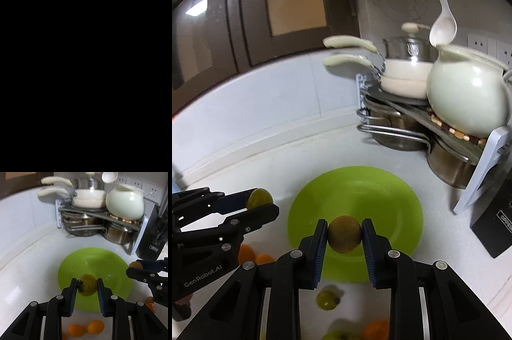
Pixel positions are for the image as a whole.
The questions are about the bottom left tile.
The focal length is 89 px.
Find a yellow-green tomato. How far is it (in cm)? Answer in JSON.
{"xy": [88, 285], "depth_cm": 10.2}
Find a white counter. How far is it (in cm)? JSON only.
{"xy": [16, 275], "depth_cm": 23.2}
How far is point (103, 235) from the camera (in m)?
0.43
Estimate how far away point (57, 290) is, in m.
0.22
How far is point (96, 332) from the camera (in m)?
0.13
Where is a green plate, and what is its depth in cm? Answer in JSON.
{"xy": [95, 264], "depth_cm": 28.7}
